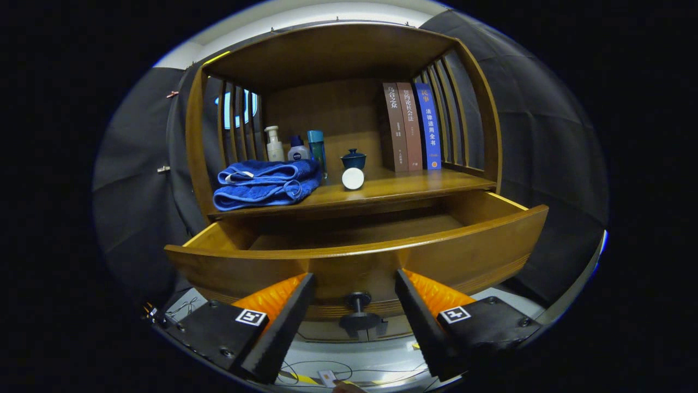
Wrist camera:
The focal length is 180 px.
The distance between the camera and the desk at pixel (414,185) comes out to 11.3 in.
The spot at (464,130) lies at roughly 11.9 in from the camera.
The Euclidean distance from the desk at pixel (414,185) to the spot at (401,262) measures 7.3 in.
